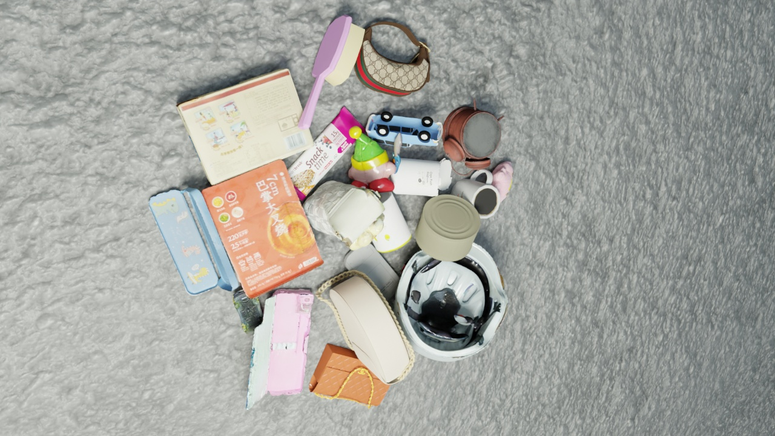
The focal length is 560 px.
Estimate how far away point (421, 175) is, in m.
1.153
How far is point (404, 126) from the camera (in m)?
1.097
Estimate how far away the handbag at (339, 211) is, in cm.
108.2
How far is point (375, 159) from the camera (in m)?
1.059
